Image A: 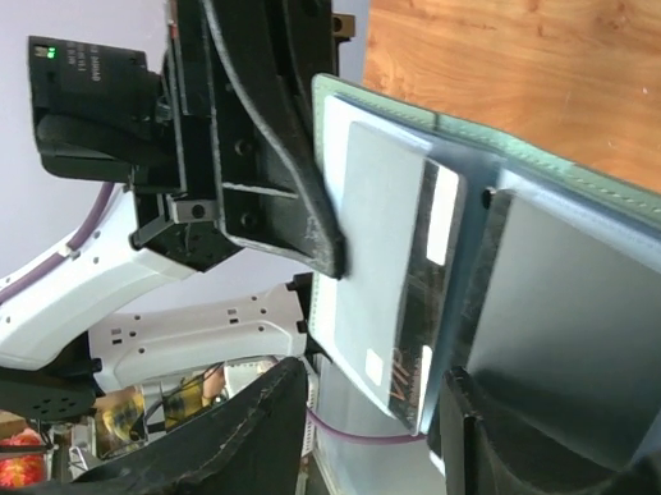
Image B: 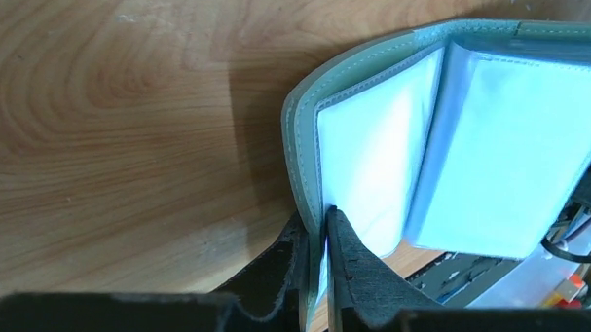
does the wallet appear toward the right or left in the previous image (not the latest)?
right
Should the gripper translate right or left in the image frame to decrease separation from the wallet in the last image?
right
